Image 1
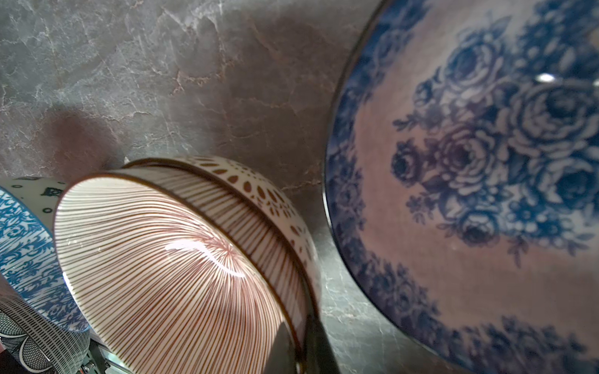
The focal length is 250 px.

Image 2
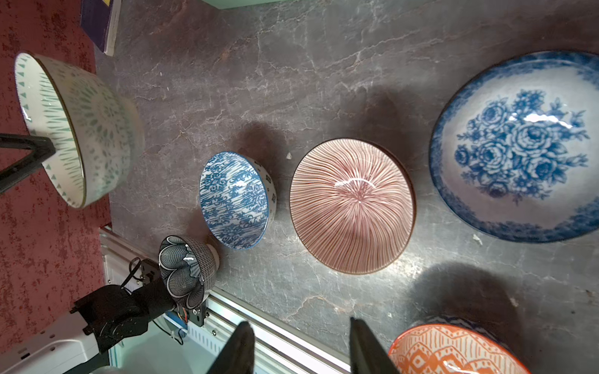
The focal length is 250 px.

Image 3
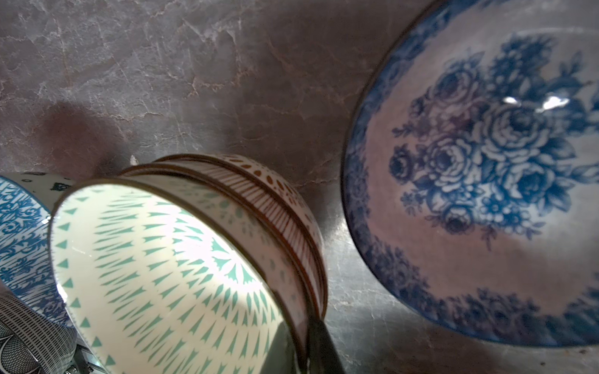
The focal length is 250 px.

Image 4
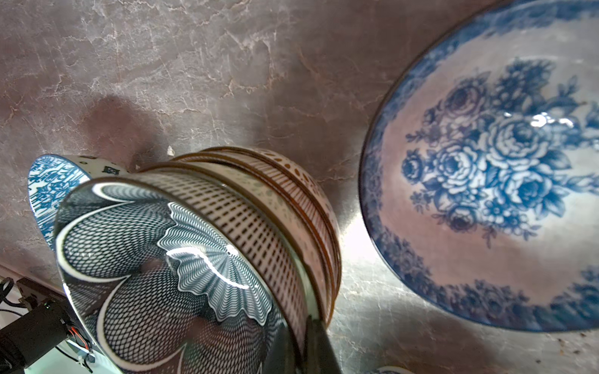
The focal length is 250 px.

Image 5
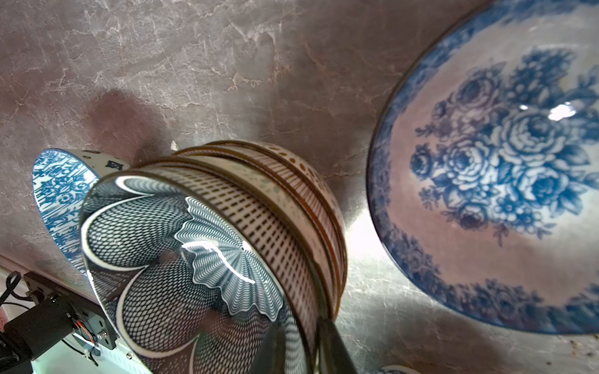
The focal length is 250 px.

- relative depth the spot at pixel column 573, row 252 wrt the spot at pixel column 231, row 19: -51 millimetres
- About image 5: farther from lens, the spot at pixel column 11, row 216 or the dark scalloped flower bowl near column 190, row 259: The spot at pixel column 11, row 216
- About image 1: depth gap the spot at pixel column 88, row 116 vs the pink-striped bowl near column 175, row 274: 38 millimetres
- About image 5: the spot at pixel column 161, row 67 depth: 196 millimetres
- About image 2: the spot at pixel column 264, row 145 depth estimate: 351 millimetres
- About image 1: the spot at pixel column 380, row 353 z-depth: 169 millimetres
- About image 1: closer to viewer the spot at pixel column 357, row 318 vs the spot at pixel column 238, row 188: The spot at pixel column 238, row 188
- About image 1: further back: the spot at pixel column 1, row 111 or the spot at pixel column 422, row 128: The spot at pixel column 1, row 111
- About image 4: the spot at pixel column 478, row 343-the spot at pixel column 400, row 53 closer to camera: The spot at pixel column 400, row 53
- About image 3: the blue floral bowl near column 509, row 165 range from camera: 118 millimetres
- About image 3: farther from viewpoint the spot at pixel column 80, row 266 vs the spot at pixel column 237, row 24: The spot at pixel column 237, row 24
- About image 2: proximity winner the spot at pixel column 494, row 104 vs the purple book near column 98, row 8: The spot at pixel column 494, row 104
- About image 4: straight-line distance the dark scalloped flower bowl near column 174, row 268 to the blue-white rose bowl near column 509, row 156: 190 millimetres
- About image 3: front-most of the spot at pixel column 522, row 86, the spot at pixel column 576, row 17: The spot at pixel column 576, row 17
